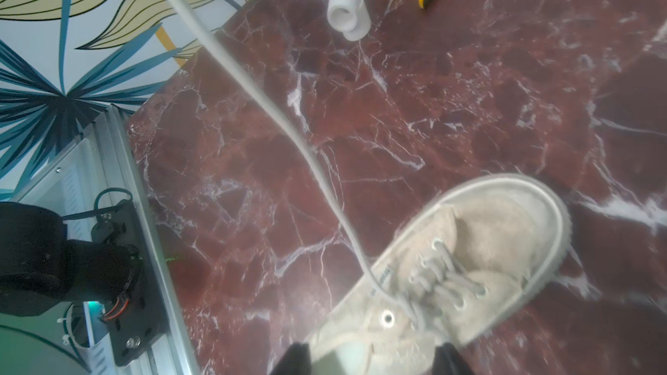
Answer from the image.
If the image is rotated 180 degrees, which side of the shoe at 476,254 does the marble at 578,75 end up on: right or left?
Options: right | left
left
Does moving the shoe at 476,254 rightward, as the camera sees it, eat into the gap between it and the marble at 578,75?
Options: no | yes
yes
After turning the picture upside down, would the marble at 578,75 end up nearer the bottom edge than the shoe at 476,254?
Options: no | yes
yes
